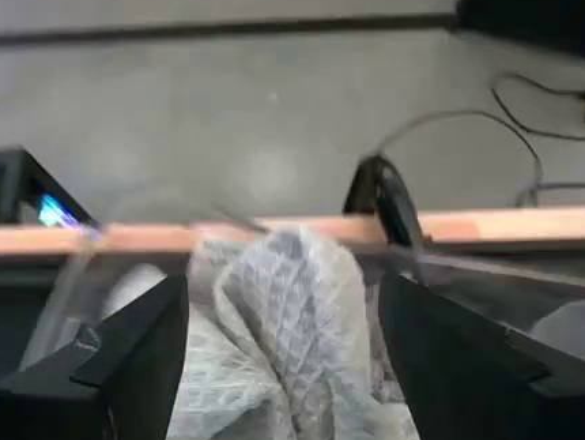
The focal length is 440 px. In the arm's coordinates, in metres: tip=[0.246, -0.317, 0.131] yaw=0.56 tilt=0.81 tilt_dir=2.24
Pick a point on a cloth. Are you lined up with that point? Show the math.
Cloth: at (289, 402)
Going straight down, the gripper lands at: (301, 336)
Gap right in the picture: about -0.005 m
Gap up in the picture: about -0.019 m
Picture right, in the arm's axes = (cos(yaw), sin(yaw)) = (cos(0.56), sin(0.56)) = (0.847, 0.531)
Picture up, in the arm's axes = (-sin(yaw), cos(yaw)) = (-0.531, 0.847)
Move = gap right * picture right + gap up * picture up = -0.005 * (0.847, 0.531) + (-0.019) * (-0.531, 0.847) = (0.006, -0.019) m
New position = tip + move = (0.246, -0.317) + (0.006, -0.019) = (0.252, -0.336) m
Length of the move = sqrt(0.006^2 + (-0.019)^2) = 0.01992 m
Lined up (within 0.02 m)? 0.01992 < 0.02, so yes
